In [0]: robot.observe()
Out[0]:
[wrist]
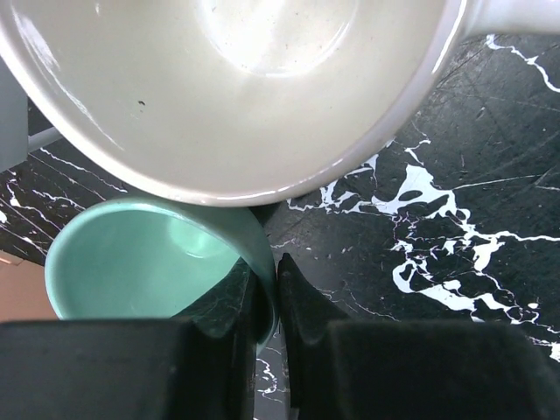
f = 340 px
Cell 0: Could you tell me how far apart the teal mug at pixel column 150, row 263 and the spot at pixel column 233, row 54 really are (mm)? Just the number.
103
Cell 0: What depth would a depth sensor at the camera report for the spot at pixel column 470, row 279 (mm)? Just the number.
173
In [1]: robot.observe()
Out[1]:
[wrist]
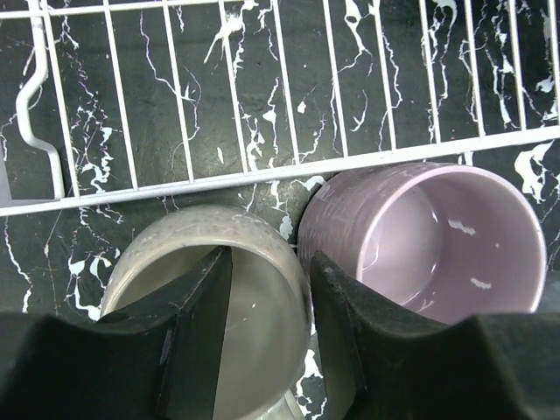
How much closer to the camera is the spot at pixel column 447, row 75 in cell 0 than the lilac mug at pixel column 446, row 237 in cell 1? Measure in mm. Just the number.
85
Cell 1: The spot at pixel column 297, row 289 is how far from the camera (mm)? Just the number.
132
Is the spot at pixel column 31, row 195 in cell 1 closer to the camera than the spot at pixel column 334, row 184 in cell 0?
Nope.
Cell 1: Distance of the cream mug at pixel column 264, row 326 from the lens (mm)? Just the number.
157
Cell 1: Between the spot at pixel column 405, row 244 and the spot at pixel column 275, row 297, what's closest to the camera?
spot at pixel column 275, row 297
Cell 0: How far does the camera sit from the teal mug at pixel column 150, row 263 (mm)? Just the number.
166
